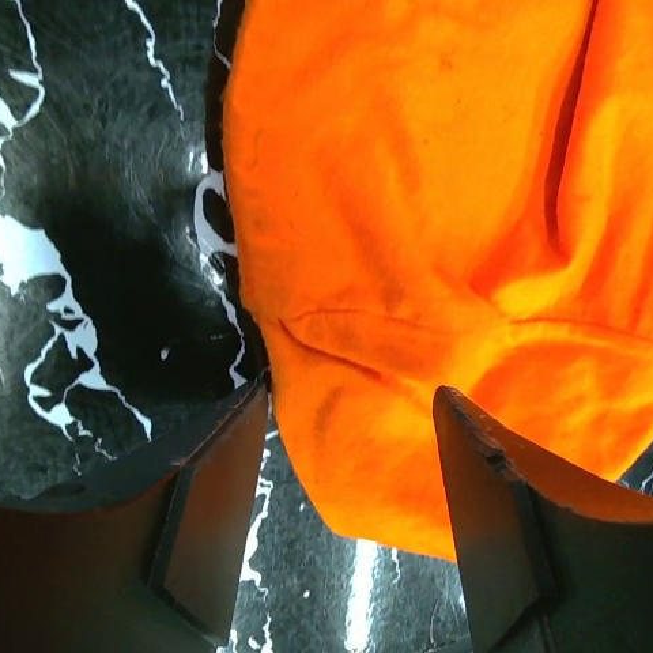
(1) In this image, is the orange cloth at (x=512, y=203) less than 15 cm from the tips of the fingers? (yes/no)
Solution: Yes
